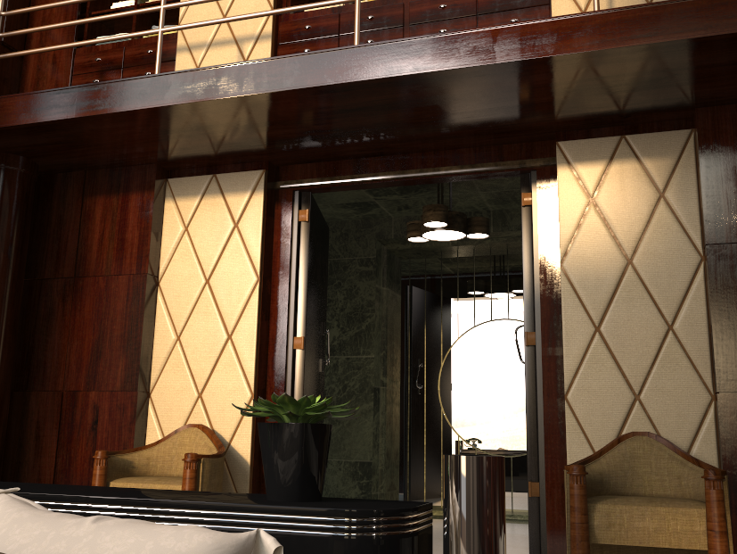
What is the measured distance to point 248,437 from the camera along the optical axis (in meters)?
3.88

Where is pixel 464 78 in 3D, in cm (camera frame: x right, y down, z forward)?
(39, -80, 318)

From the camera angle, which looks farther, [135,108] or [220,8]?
[220,8]

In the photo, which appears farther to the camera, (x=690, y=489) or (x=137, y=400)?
(x=137, y=400)

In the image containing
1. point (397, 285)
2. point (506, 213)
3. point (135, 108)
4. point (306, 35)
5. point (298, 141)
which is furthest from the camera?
point (397, 285)

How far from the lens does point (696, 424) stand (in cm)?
326

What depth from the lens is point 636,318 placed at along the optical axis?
3413 millimetres

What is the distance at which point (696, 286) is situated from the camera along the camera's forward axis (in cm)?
336

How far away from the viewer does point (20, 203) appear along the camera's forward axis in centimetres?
417

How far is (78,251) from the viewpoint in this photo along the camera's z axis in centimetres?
431

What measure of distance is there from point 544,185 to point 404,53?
3.40 ft

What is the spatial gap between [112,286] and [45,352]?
20.5 inches

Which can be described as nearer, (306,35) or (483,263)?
(306,35)

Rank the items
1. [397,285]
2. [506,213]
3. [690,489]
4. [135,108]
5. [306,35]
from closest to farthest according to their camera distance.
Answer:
[690,489]
[135,108]
[306,35]
[506,213]
[397,285]

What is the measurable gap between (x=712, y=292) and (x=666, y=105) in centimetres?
82

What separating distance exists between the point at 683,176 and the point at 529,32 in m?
1.01

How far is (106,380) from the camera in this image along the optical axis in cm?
409

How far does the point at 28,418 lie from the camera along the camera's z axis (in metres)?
4.19

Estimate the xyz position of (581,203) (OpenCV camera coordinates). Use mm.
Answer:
(967, -332, 3587)

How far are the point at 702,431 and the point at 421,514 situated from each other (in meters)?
2.18

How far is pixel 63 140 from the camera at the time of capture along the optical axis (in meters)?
3.95

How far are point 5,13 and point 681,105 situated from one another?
3.31 meters

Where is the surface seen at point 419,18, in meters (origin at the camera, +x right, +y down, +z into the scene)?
(0.27, -1.35, 4.10)
